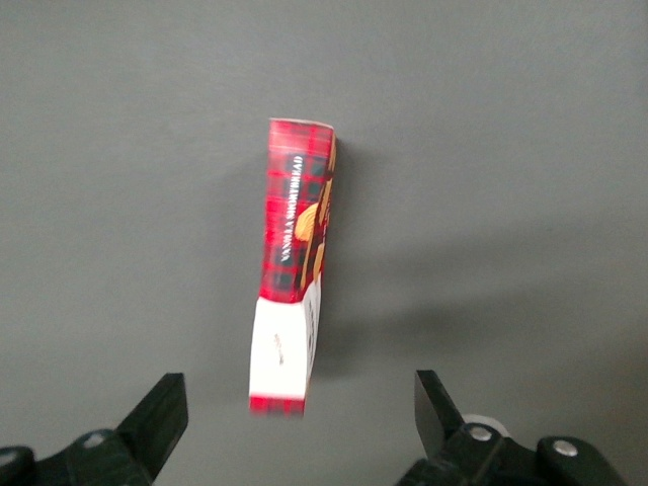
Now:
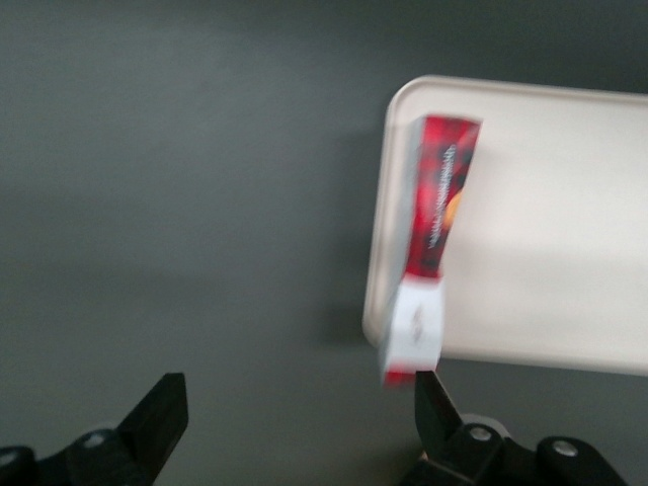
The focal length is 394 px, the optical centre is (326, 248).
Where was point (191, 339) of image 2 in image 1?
[473, 219]
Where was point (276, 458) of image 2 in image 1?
[610, 333]
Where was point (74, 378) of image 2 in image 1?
[348, 320]
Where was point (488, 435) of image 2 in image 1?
on the gripper
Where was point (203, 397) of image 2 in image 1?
[503, 287]
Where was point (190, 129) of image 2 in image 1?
out of view
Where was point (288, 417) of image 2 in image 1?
[611, 275]
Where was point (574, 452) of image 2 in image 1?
on the gripper
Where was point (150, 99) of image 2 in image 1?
out of view
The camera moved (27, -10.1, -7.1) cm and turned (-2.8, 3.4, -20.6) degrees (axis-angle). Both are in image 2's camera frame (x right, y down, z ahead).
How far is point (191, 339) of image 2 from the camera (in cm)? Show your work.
Same point in image 1: (473, 219)
Lens distortion: small
With the camera's turn undone = (473, 219) rotated by (2.8, -3.4, 20.6) degrees = (452, 249)
Disparity in x = 452 - 191 = 261 px
Pixels from centre = 452 - 326 = 126 px
Depth = (focal length * move right - pixels from centre * move ahead) / disparity = (394 * 27 - 126 * (-7.1)) / 261 = (10638 - (-894.6)) / 261 = 11532.6 / 261 = 44.2 cm
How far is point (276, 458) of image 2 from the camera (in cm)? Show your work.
Same point in image 1: (610, 333)
Lens distortion: small
With the camera's turn undone = (610, 333) rotated by (2.8, -3.4, 20.6) degrees = (531, 396)
Disparity in x = 531 - 276 = 255 px
Pixels from centre = 531 - 326 = 205 px
Depth = (focal length * move right - pixels from centre * move ahead) / disparity = (394 * 27 - 205 * (-7.1)) / 255 = (10638 - (-1455.5)) / 255 = 12093.5 / 255 = 47.4 cm
